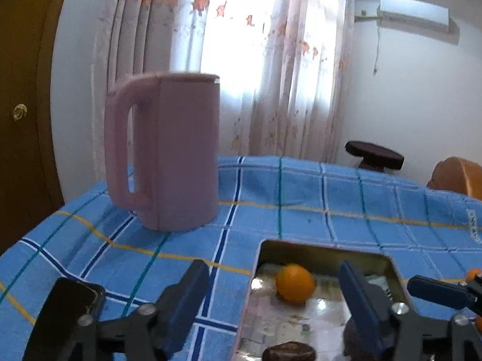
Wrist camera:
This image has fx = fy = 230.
Operator: If you stretched a string from the pink jug at (x=166, y=151) straight to the orange at (x=294, y=282), how long would it be?
Options: 21.2cm | 37.4cm | 66.2cm | 12.0cm
Robot: 21.2cm
Operator: How much is the width of the orange at (x=294, y=282)?
Options: 2.5cm | 4.0cm | 6.4cm
Robot: 4.0cm
Operator: which one is more distant the orange at (x=294, y=282) or the shallow metal tin at (x=328, y=252)
Options: the shallow metal tin | the orange
Robot: the shallow metal tin
